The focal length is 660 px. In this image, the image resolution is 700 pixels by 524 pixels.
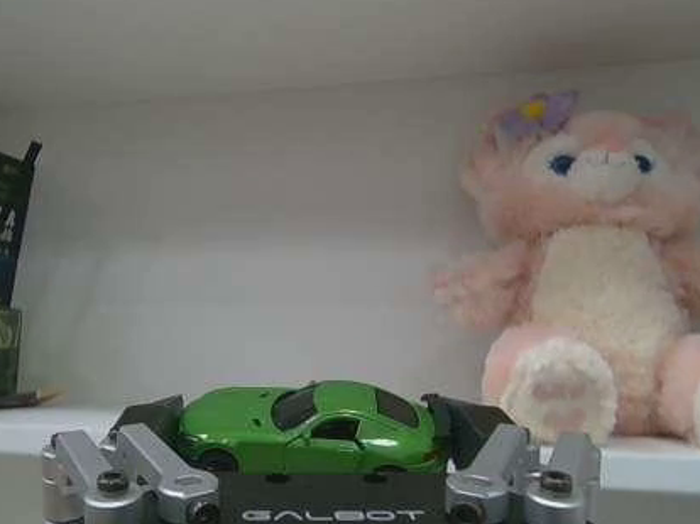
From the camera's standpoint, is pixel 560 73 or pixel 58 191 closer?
pixel 560 73

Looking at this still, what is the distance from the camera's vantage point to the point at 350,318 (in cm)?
63.2

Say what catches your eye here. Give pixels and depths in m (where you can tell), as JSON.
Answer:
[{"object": "pink plush toy", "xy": [616, 276], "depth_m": 0.477}, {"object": "green toy car", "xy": [311, 428]}]

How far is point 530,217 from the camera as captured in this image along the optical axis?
1.717 feet

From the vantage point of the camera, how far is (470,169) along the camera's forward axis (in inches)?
22.58

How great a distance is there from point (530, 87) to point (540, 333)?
0.296 metres

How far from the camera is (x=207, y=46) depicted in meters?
0.575

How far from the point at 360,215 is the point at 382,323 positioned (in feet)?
0.349

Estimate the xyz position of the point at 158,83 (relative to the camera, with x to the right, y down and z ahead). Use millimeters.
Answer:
(-193, -180, 648)

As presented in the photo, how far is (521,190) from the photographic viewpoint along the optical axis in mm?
528

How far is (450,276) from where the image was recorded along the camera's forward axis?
0.498 m

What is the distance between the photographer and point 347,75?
640mm

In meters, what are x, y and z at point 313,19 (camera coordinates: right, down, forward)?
(-0.030, -0.198, 0.538)

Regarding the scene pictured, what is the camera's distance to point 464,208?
2.077 feet

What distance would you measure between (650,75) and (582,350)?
1.174 ft

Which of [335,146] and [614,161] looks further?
[335,146]

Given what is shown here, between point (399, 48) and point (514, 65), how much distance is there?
0.381 feet

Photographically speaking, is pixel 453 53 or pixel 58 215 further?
pixel 58 215
